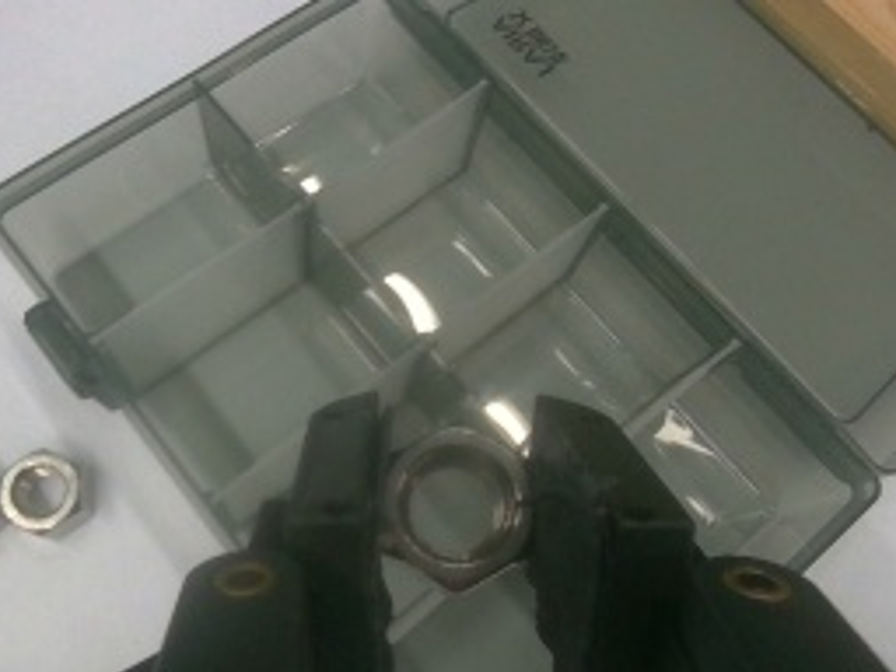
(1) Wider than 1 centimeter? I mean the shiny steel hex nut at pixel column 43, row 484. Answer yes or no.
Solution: Yes
